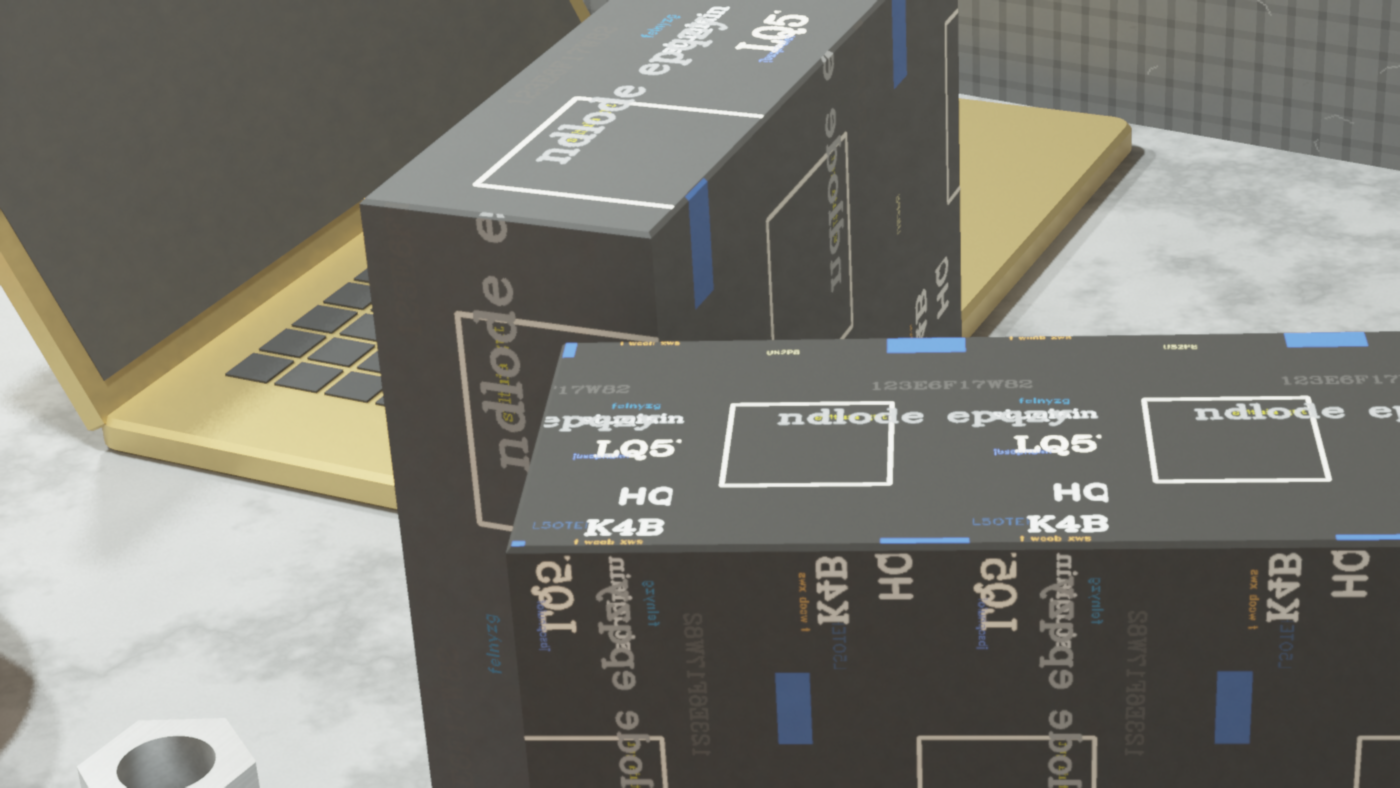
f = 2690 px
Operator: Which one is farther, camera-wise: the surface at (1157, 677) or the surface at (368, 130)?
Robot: The surface at (368, 130)
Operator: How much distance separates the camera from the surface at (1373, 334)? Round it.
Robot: ~43 centimeters
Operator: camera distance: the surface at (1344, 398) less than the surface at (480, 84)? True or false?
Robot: True
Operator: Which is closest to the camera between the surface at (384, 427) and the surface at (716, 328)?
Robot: The surface at (716, 328)
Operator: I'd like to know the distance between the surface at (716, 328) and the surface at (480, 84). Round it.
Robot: ~56 centimeters
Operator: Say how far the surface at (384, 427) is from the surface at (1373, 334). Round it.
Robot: ~45 centimeters
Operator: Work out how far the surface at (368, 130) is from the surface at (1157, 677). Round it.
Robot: ~64 centimeters
